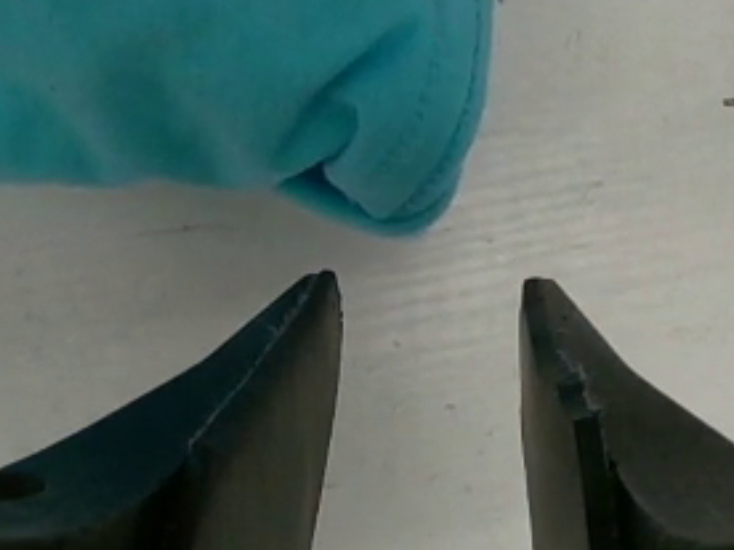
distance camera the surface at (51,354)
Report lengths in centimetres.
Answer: approx. 19.7 centimetres
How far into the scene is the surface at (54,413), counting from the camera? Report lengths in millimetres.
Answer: approx. 202 millimetres
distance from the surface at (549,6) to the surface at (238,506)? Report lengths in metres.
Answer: approx. 0.124 metres
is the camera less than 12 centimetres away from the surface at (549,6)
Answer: nope
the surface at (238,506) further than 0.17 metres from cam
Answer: nope
